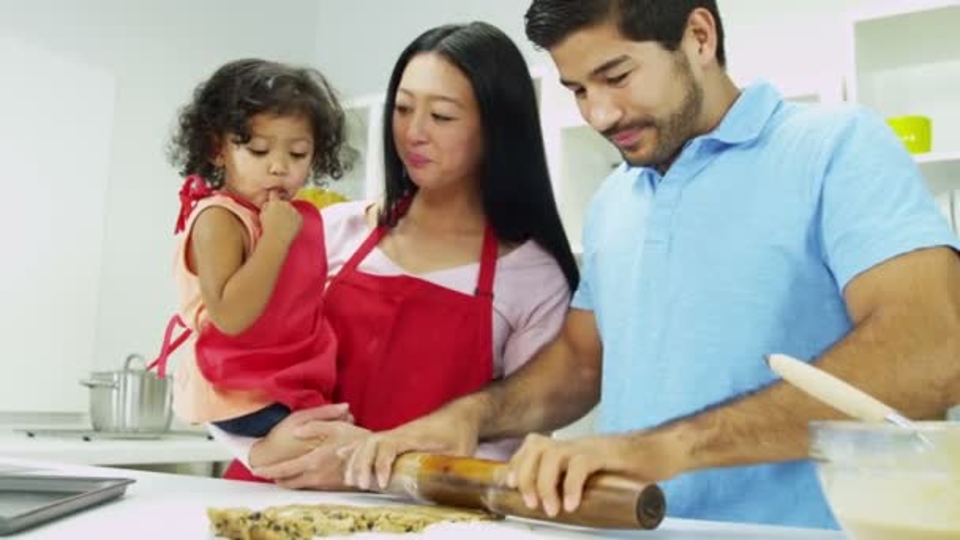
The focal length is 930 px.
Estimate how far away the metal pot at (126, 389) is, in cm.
248.4
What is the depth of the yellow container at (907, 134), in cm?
217.4
